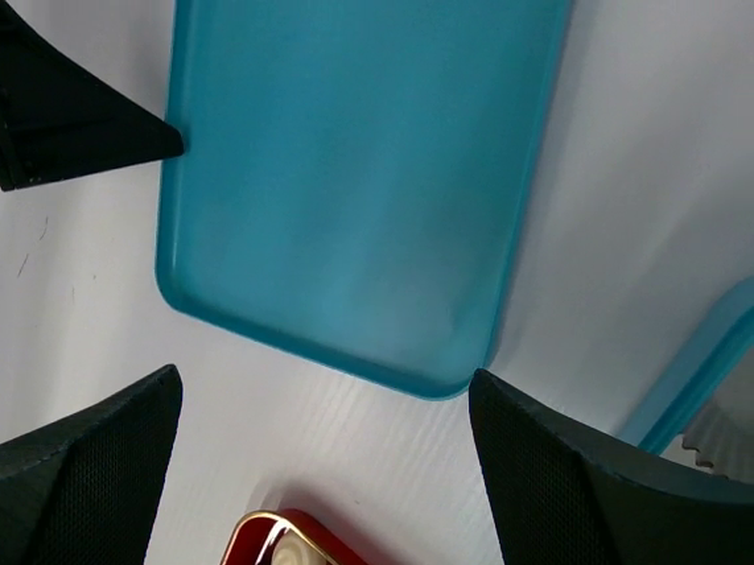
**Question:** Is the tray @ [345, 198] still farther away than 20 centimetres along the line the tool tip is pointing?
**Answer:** No

